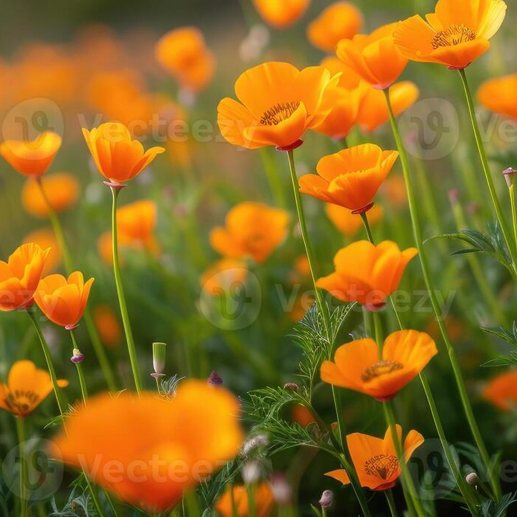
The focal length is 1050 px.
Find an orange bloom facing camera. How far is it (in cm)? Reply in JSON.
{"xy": [275, 106], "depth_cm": 43.4}
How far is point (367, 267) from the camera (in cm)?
38.4
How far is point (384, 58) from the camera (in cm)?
42.6
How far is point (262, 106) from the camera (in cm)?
43.3
